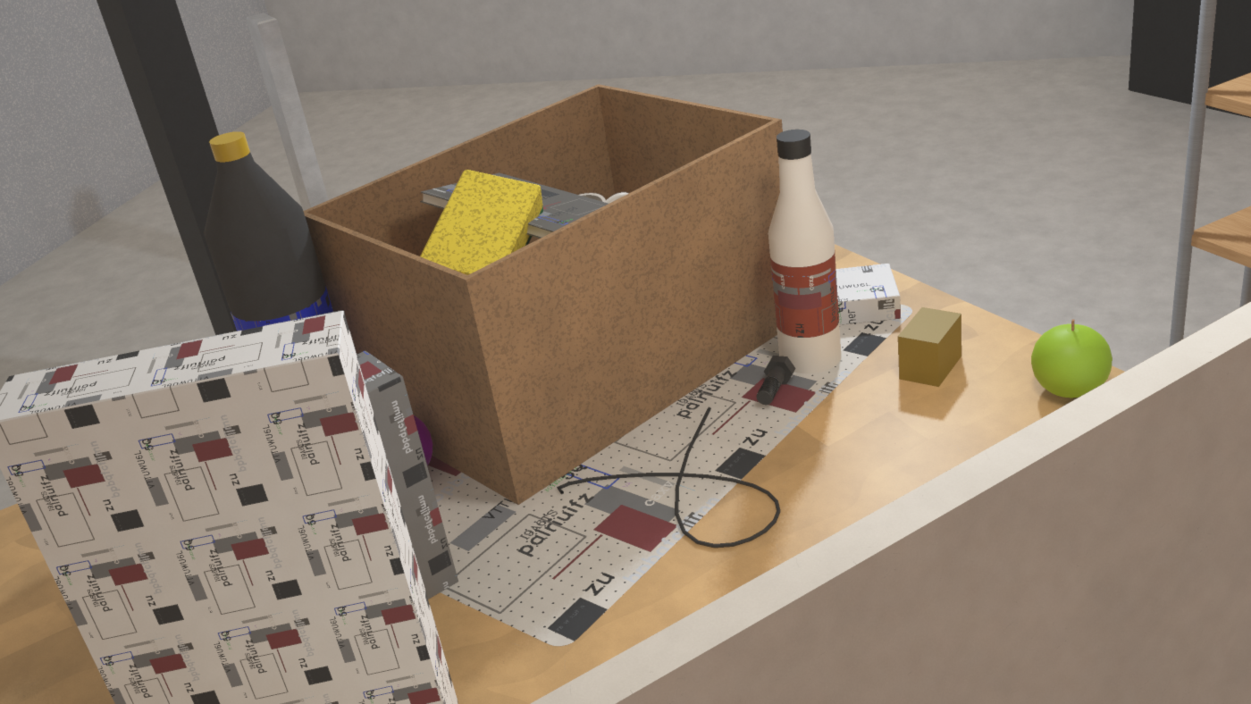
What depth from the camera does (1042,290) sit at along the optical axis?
2.67 metres

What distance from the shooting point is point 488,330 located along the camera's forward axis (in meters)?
0.98

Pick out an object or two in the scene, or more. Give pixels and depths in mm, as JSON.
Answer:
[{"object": "bolt", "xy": [775, 378], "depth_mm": 1138}, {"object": "block", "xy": [929, 347], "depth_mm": 1104}]

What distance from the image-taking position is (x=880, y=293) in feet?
4.04

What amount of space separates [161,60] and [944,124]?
227.0 cm

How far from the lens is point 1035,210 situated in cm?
301.5

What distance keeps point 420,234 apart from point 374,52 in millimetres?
3691

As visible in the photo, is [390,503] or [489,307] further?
[489,307]

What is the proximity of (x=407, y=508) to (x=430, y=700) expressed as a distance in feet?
0.57

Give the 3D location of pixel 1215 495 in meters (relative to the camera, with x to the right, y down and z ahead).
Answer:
(0.296, 0.072, 0.612)

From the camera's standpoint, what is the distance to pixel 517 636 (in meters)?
0.91

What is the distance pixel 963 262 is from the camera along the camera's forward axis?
9.297 feet

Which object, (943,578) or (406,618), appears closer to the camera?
(943,578)

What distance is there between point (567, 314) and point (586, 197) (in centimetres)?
19.0

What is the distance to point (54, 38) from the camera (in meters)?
3.72

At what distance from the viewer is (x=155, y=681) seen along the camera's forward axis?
746 mm

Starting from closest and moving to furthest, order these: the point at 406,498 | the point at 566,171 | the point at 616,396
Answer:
the point at 406,498 → the point at 616,396 → the point at 566,171

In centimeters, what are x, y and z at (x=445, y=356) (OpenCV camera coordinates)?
(-15.2, 0.3, 103.0)
